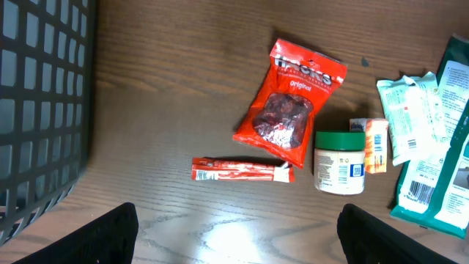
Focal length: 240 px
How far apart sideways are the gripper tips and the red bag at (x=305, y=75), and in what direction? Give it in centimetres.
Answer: right 9.5 centimeters
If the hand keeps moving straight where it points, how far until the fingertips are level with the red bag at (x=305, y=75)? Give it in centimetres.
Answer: 26.0 centimeters
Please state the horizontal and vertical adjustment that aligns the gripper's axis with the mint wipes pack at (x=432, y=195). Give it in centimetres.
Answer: right 31.2 centimeters, down 18.3 centimeters
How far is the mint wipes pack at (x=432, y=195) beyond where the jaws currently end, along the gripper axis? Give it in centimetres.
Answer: 22.2 centimeters
